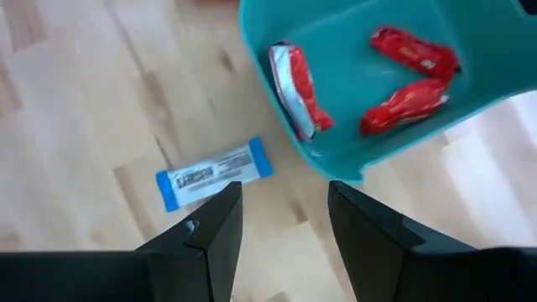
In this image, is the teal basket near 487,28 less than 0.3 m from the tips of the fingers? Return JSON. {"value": true}
